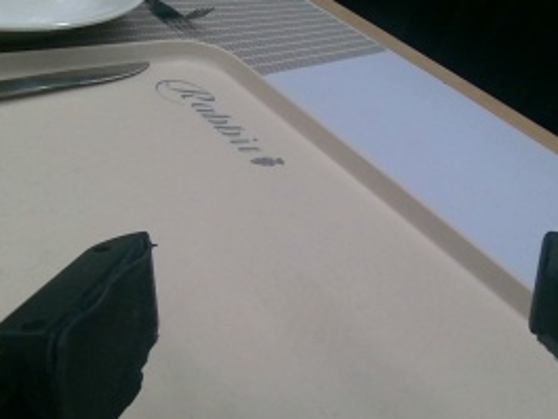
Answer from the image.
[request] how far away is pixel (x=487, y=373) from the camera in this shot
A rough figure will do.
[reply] 8 in
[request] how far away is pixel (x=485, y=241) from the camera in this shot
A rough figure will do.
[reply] 11 in
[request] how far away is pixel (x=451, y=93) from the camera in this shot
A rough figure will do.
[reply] 17 in
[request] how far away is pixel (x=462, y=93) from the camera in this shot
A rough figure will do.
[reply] 18 in
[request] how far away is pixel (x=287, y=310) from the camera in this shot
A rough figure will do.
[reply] 8 in
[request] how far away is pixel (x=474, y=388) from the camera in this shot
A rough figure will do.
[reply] 7 in
